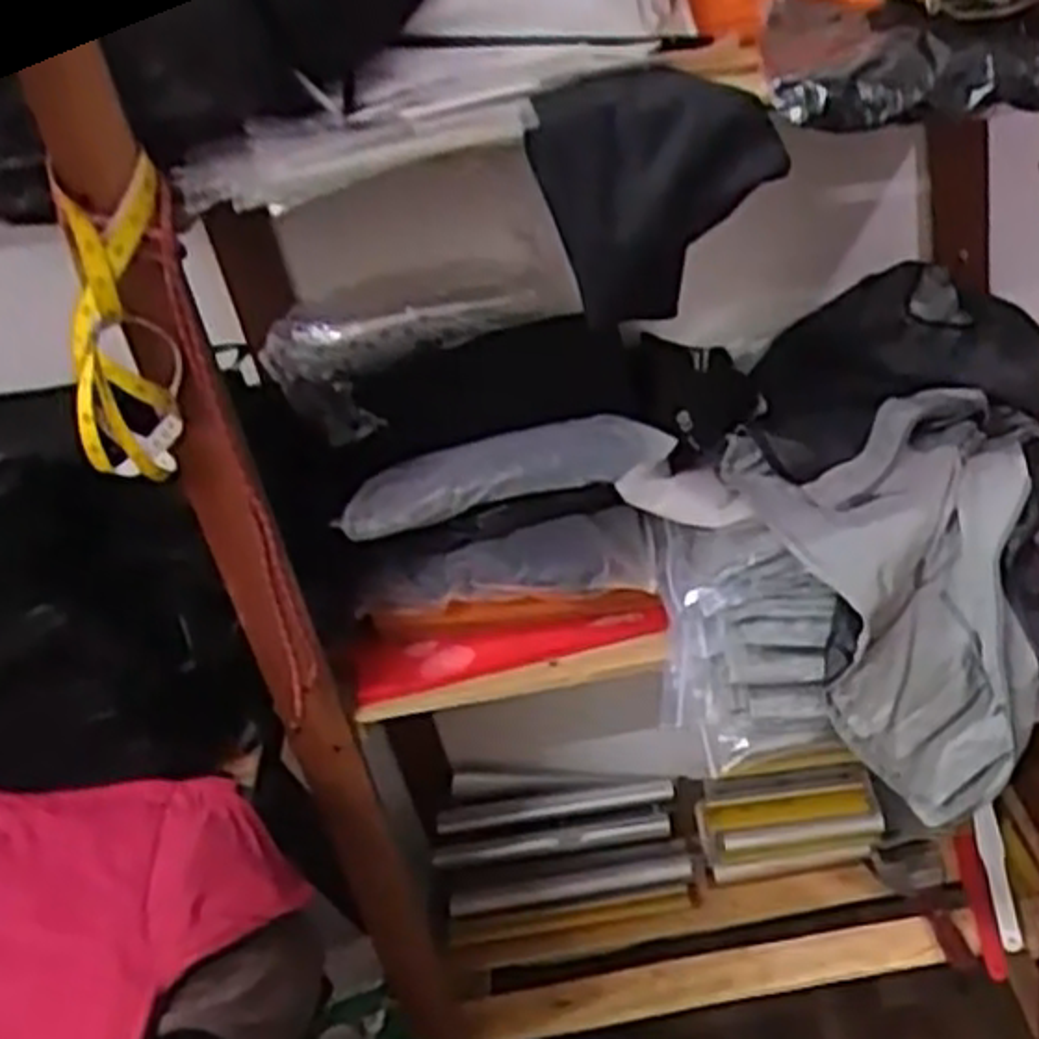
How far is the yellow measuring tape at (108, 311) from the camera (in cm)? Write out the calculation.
Opposite edges: (138, 155), (174, 473)
True span ≈ 23.0 cm
Span in pixels = √((174 - 138)² + (473 - 155)²) = 320 px
Focal length ≈ 1210 px
Distance from the camera = focal length × true span / span in pixels = 1210 × 23.0 / 320 = 87.0 cm
